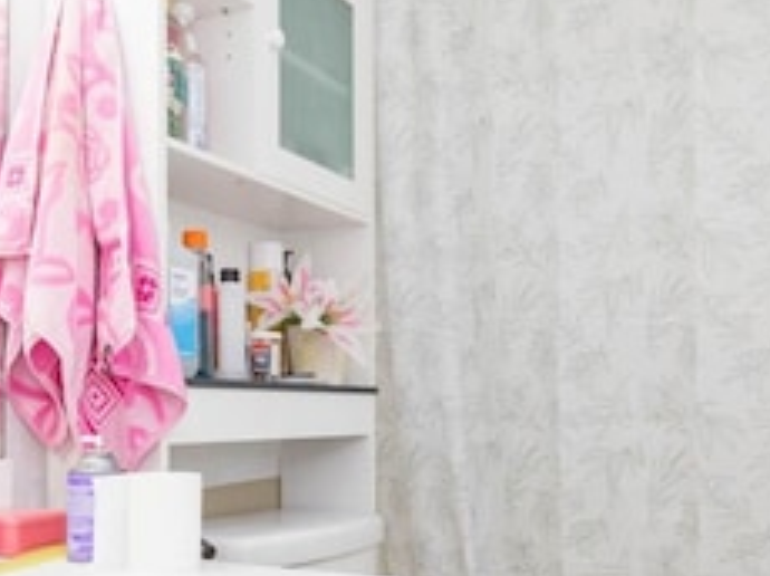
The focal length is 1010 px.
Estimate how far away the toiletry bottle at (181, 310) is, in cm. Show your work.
Edge pixels: (181, 242), (184, 375)
Real span ~ 19.1 cm
Span in the image = sqrt((184 - 181)**2 + (375 - 242)**2) = 133 px
Distance from the camera = focal length * real span / span in the image = 1010 * 19.1 / 133 = 145.0 cm
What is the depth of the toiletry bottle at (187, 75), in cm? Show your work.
Edge pixels: (185, 3), (187, 144)
Real span ~ 21.0 cm
Span in the image = sqrt((187 - 185)**2 + (144 - 3)**2) = 141 px
Distance from the camera = focal length * real span / span in the image = 1010 * 21.0 / 141 = 150.4 cm
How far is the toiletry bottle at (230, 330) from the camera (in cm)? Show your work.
Edge pixels: (233, 267), (233, 381)
Real span ~ 18.0 cm
Span in the image = 381 - 267 = 114 px
Distance from the camera = focal length * real span / span in the image = 1010 * 18.0 / 114 = 159.5 cm
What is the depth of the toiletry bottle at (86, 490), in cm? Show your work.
Edge pixels: (102, 438), (69, 561)
Real span ~ 14.3 cm
Span in the image = sqrt((102 - 69)**2 + (561 - 438)**2) = 127 px
Distance from the camera = focal length * real span / span in the image = 1010 * 14.3 / 127 = 113.7 cm
